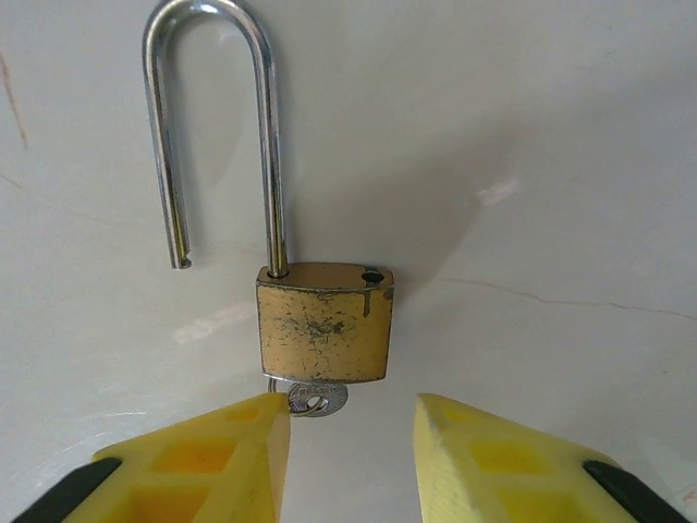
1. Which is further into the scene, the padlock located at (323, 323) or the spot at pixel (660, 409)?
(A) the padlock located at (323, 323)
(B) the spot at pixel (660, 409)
(B) the spot at pixel (660, 409)
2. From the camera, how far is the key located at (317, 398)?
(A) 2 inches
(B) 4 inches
(B) 4 inches
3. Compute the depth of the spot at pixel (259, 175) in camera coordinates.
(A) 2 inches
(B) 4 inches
(B) 4 inches
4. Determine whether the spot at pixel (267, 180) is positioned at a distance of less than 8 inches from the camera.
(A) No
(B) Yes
(B) Yes
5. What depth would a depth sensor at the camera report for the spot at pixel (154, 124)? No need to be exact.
3 inches
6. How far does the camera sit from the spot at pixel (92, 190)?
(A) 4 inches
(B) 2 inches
(A) 4 inches
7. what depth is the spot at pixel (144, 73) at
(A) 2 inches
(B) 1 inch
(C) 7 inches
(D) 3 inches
(D) 3 inches
